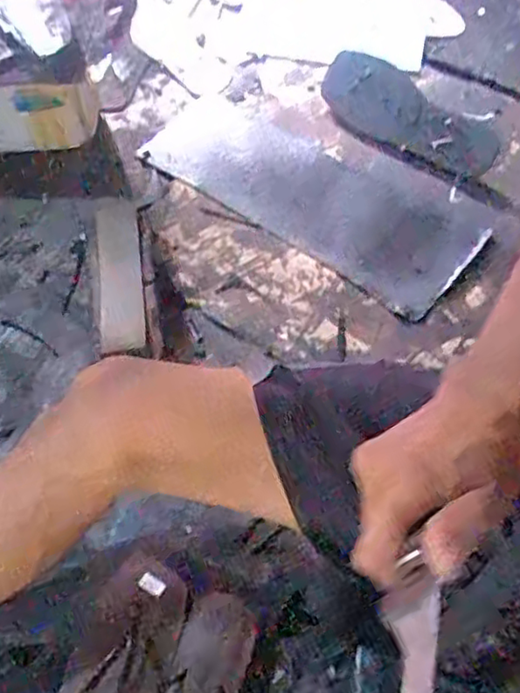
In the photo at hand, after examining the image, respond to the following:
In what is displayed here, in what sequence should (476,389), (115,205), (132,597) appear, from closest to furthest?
1. (476,389)
2. (132,597)
3. (115,205)

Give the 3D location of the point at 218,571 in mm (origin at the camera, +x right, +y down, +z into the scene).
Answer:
(-40, 221, 639)

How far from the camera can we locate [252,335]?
0.77 m

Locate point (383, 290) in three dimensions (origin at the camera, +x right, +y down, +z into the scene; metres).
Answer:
(0.148, -0.068, 0.788)

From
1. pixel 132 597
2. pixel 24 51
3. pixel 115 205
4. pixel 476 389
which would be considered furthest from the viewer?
pixel 115 205

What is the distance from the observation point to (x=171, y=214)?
84.1cm

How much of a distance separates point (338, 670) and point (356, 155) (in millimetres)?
622

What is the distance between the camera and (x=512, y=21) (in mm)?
973

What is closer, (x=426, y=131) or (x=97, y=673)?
(x=97, y=673)

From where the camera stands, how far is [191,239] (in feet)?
2.73

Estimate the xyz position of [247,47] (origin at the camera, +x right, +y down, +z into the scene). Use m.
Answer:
(-0.018, -0.449, 0.969)

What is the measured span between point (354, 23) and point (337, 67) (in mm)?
123

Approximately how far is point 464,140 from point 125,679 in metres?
0.77

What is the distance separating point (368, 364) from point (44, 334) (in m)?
0.39

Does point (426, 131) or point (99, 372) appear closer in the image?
point (99, 372)

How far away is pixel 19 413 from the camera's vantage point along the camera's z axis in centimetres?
74.6

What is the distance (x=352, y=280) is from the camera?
2.621 ft

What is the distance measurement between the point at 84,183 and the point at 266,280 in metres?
0.30

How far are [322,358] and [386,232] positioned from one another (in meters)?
0.20

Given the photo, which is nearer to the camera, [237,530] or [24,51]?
[237,530]

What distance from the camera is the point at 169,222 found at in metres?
0.83

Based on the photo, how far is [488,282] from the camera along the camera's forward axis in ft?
2.57

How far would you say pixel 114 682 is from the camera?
584 millimetres
